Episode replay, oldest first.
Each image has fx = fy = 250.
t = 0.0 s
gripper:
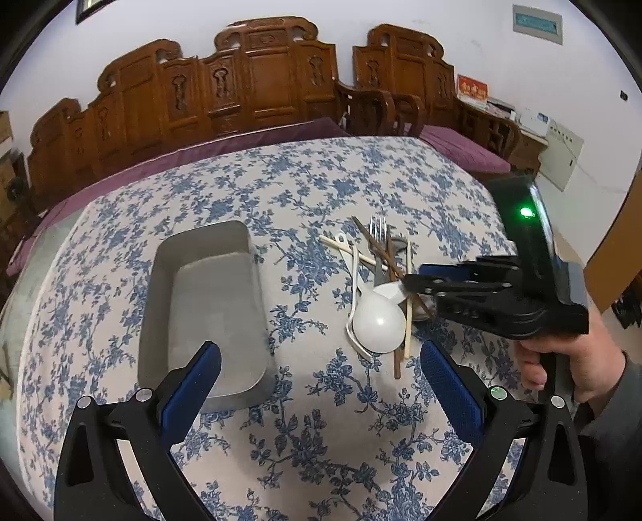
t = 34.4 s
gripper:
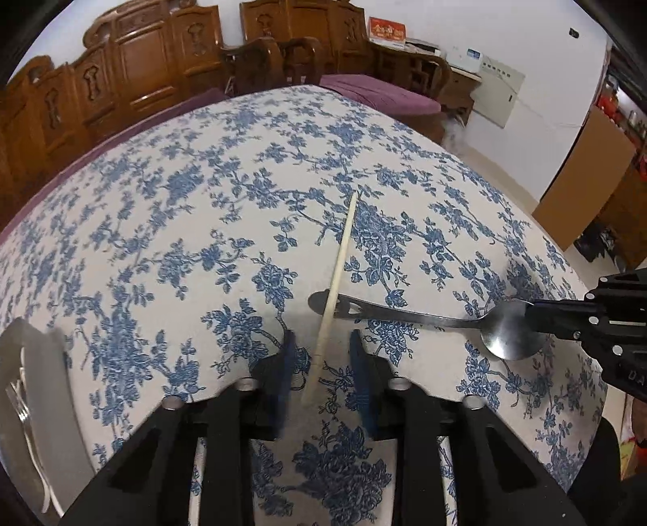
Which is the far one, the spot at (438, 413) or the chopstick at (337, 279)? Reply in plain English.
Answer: The chopstick at (337, 279) sits farther back.
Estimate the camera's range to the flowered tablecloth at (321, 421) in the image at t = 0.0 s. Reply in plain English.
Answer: I'd estimate 19.1 cm.
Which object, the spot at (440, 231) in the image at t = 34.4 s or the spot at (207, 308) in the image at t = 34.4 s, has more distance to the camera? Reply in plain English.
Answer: The spot at (440, 231) in the image at t = 34.4 s is the more distant one.
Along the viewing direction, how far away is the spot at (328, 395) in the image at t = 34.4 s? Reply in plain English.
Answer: About 13.5 cm.
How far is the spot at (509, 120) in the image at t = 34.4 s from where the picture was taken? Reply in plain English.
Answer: That's 97.7 cm.
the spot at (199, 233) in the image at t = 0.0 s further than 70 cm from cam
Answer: No
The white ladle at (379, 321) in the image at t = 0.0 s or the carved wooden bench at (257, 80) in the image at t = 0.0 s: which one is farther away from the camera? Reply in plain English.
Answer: The carved wooden bench sits farther back.
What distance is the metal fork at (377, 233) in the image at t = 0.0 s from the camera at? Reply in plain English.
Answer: That's 35.4 cm.
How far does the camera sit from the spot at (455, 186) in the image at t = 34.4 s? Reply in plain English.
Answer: The camera is 26.6 cm from the spot at (455, 186) in the image at t = 34.4 s.
